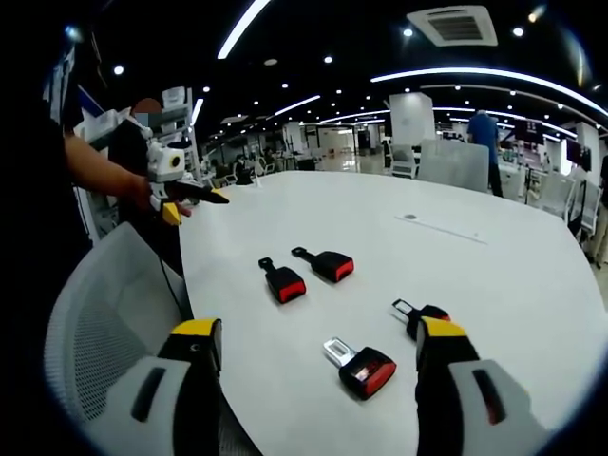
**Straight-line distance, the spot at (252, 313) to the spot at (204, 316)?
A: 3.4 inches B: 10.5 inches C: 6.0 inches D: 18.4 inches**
A

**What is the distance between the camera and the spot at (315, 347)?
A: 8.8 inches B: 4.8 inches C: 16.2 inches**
A

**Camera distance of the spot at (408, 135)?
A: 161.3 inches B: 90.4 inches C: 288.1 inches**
A

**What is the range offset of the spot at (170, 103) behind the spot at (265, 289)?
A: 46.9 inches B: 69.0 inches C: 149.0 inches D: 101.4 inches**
A

